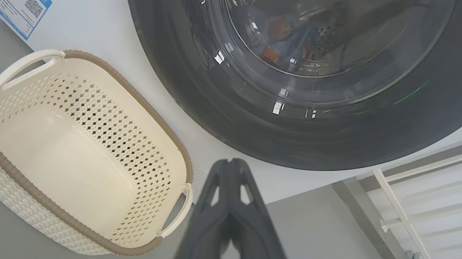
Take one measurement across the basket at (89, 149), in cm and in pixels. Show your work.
True size ≈ 23.2 cm
Edges: (23, 219), (141, 96)
Size in pixels = √((141 - 23)² + (219 - 96)²) = 170 px
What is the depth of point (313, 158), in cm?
41.2
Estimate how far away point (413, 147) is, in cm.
36.8
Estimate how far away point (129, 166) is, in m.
0.532
